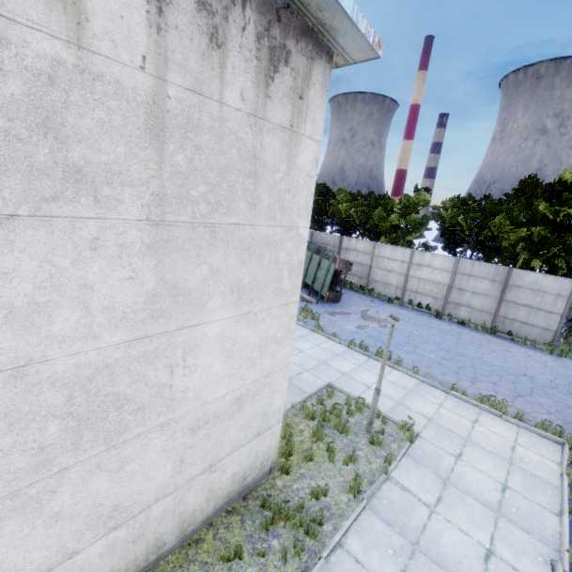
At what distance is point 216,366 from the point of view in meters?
4.53

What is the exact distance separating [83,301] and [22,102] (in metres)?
1.71

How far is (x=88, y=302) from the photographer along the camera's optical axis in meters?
3.02

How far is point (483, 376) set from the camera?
12085mm

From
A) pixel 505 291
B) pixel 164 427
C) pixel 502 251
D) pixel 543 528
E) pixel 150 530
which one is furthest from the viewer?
pixel 502 251

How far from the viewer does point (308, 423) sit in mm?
8235

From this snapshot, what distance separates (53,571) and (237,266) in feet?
13.7

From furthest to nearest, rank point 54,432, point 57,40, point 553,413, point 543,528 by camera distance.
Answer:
point 553,413 → point 543,528 → point 54,432 → point 57,40

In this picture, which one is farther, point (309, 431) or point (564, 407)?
point (564, 407)

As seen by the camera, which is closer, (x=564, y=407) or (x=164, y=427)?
(x=164, y=427)

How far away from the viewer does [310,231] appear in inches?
1009

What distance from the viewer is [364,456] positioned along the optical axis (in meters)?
7.37

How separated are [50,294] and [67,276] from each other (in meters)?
0.21

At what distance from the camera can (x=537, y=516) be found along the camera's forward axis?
6.38 metres

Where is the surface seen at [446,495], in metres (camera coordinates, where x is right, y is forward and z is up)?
(3.50, 6.59, -4.56)

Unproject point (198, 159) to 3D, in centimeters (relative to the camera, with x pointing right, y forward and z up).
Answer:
(-101, 345, 146)

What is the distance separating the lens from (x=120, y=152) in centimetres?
286

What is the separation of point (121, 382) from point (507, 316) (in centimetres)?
2002

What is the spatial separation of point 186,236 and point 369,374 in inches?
373

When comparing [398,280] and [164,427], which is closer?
[164,427]

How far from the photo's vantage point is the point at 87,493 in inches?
140

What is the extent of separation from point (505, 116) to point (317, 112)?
10023 centimetres

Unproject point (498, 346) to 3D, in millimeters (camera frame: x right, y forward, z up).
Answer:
(10847, 15414, -3067)
